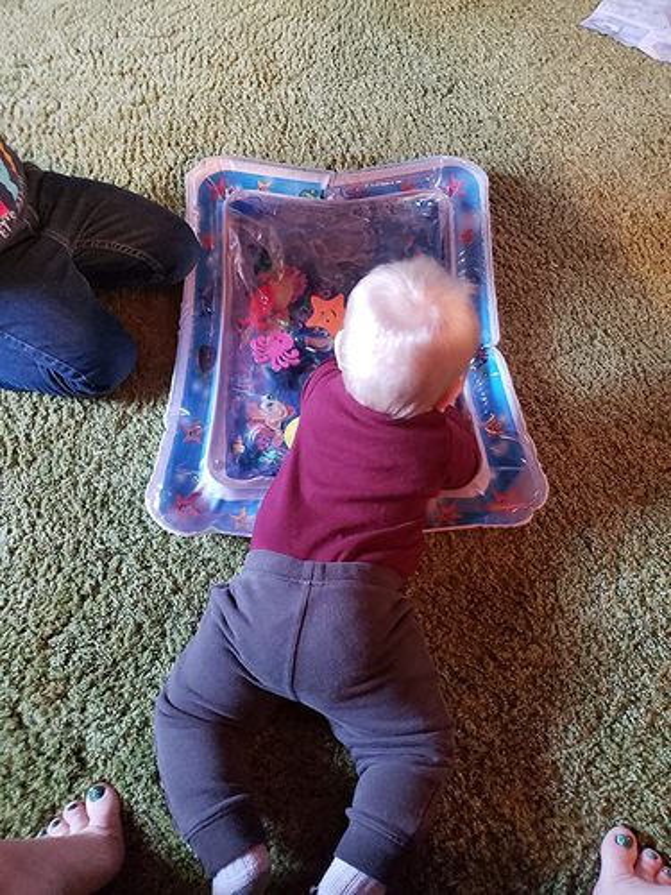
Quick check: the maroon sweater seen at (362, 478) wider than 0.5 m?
no
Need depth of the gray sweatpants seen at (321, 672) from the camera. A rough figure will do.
1.4 m
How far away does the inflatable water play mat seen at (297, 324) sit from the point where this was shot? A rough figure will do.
1.8 m
